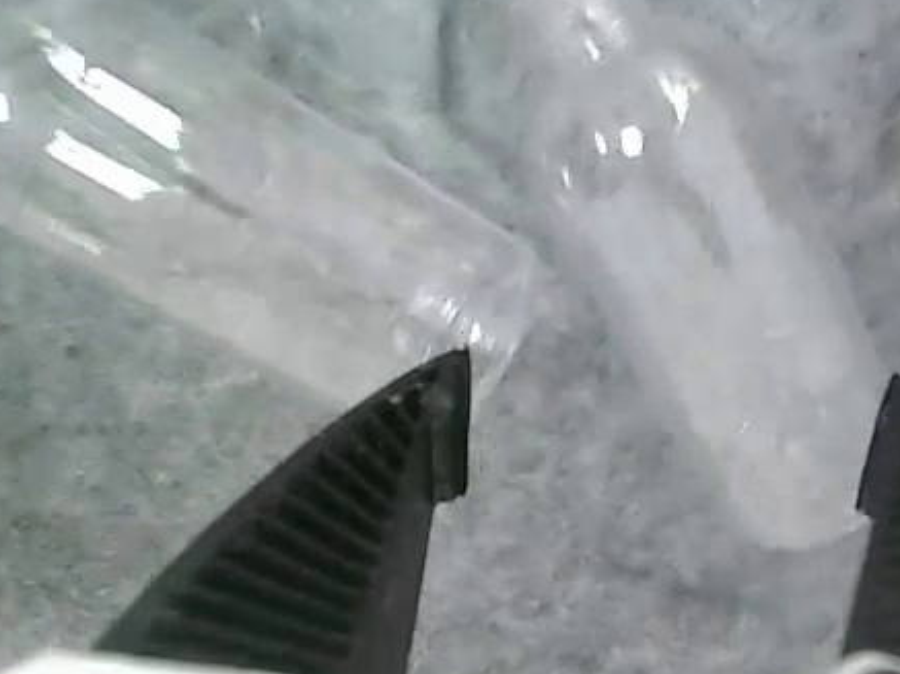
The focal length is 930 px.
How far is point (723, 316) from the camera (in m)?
0.194
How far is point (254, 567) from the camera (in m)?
0.092
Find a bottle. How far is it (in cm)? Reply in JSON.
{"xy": [66, 112], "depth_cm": 16.1}
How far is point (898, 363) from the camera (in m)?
0.204
